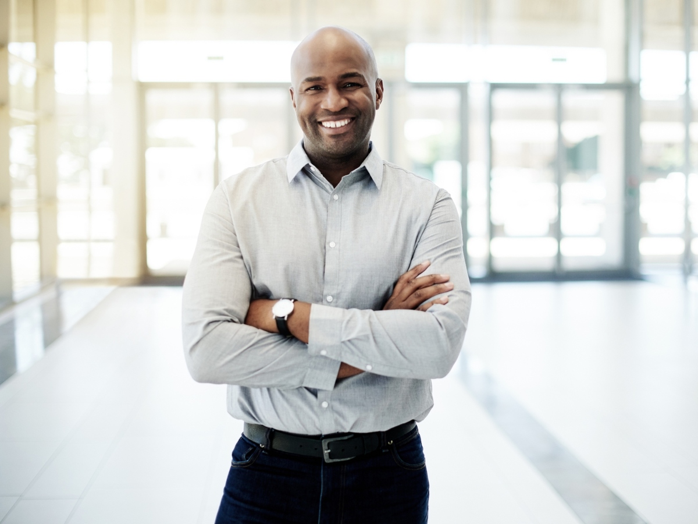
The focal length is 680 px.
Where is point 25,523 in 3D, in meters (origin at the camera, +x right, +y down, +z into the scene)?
(-1.34, 1.08, 2.81)

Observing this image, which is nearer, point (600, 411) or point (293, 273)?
point (293, 273)

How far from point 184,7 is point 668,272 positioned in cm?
786

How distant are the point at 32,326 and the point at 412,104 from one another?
592cm

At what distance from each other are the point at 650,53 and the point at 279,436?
10.1 m

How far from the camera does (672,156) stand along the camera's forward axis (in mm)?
9961

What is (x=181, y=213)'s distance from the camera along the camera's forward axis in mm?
9570

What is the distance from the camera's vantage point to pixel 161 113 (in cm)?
944

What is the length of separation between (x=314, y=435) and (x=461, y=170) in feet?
28.4

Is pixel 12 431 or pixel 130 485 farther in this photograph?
pixel 12 431

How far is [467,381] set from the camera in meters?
4.84

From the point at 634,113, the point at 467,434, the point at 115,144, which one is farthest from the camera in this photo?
the point at 634,113

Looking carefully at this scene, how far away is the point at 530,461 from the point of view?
135 inches

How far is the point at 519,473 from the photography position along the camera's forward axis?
329 centimetres

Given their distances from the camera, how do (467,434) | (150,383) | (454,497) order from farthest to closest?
(150,383) → (467,434) → (454,497)

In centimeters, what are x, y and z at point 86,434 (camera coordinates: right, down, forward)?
(-146, 96, 379)

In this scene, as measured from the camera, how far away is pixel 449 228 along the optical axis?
1519 millimetres

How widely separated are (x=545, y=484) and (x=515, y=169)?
7222 mm

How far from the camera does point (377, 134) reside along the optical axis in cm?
953

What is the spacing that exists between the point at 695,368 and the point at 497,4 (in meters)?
6.41

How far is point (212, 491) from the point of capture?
10.2 ft

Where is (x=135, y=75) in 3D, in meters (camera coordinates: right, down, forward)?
(-2.88, -2.50, 9.15)

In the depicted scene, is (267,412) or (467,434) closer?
(267,412)
